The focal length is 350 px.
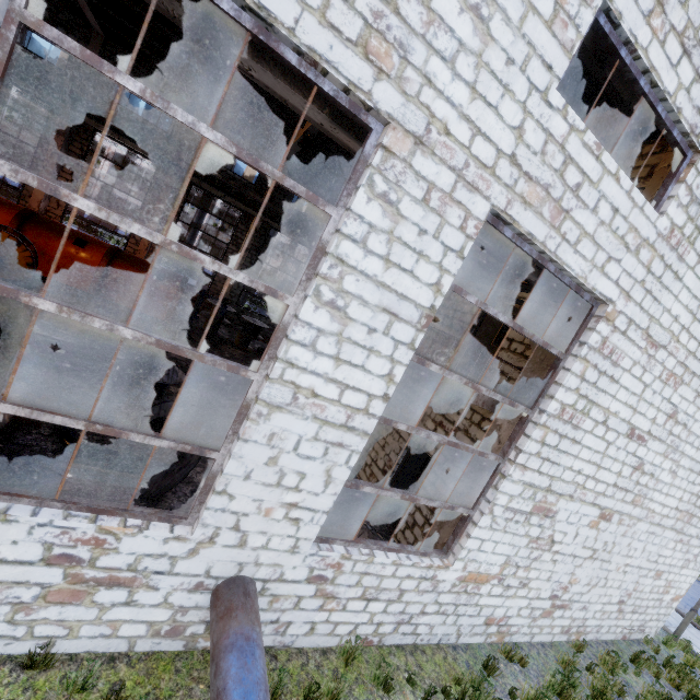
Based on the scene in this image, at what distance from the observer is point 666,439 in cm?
750

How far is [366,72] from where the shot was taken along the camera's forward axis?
3348 millimetres

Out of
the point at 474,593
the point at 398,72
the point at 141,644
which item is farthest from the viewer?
the point at 474,593

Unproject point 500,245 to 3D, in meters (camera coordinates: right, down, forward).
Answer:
(2.34, -1.63, 5.45)

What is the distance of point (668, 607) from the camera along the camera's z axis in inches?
420

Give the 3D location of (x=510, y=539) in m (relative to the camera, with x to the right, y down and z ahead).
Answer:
(3.01, 3.57, 6.58)

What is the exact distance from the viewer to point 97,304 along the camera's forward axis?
1374cm

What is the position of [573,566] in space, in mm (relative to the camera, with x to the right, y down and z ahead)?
(4958, 4788, 7758)

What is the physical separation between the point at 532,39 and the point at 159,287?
1567cm

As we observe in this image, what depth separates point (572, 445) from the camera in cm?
636

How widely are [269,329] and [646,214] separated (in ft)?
64.4

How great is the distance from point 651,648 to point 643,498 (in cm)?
641

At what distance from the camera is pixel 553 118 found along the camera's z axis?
420 cm

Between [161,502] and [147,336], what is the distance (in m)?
4.20

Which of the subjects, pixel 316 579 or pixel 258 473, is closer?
pixel 258 473

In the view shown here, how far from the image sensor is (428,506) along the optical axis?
8141 mm

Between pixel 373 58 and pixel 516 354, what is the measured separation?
6.19 meters

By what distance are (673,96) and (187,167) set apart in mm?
18671

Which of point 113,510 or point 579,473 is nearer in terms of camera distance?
point 113,510

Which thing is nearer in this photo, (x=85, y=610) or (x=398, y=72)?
(x=398, y=72)

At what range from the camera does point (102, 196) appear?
172ft

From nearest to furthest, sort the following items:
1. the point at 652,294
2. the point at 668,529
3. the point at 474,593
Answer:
the point at 652,294 → the point at 474,593 → the point at 668,529

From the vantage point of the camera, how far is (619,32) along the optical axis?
4.22m
